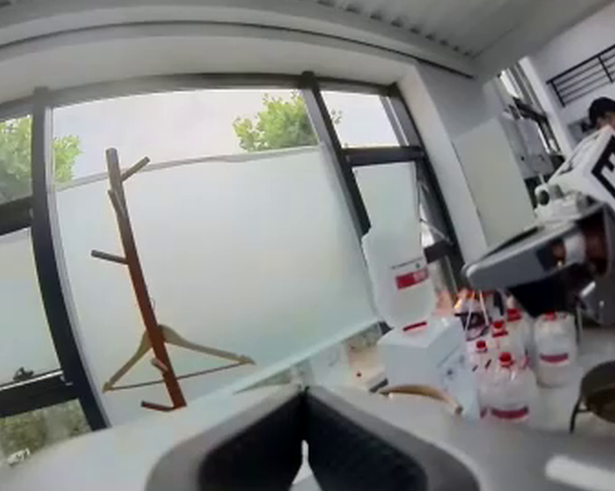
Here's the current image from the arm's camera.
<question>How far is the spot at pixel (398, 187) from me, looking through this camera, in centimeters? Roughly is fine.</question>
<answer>211 centimeters</answer>
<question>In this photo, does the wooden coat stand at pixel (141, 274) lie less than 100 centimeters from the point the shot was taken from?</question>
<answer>yes</answer>
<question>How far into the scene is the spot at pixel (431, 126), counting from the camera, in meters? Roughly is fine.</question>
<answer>2.07 meters</answer>
